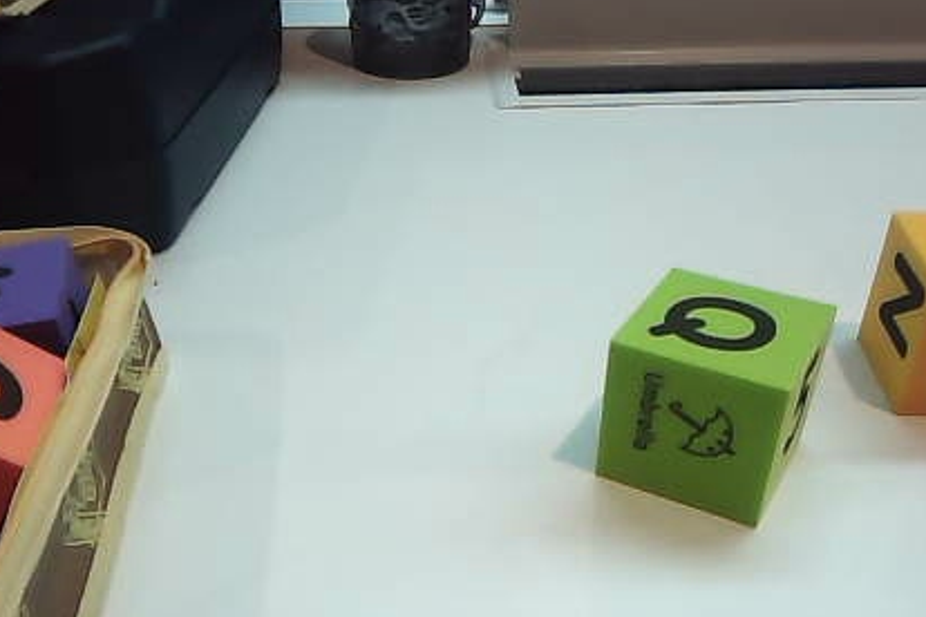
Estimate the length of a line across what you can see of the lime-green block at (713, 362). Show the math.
Actual size ≈ 6.8 cm
Edge pixels: (673, 499), (737, 285)
Size in the image = sqrt((737 - 673)^2 + (499 - 285)^2) = 223 px
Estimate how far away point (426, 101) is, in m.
0.584
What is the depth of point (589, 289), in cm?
41.1
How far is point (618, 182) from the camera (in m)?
0.494
